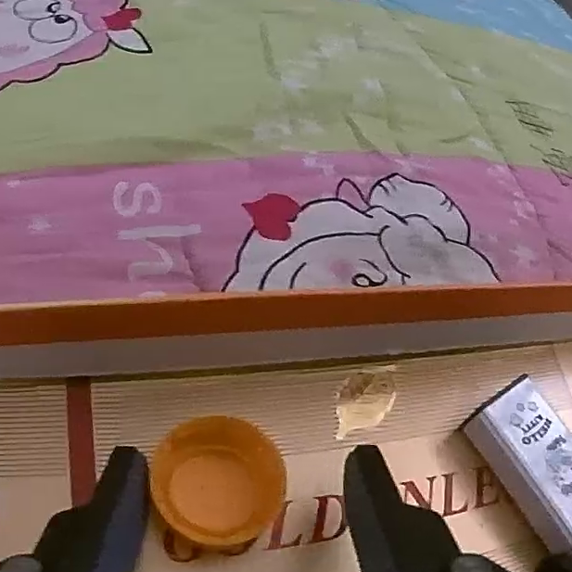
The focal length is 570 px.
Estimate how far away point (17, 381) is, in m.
0.132
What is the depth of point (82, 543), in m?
0.086
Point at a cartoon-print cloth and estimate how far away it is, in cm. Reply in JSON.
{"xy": [99, 86], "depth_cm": 20.0}
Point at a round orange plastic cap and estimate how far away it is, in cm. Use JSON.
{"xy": [218, 479], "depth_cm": 12.4}
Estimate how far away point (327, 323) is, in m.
0.135
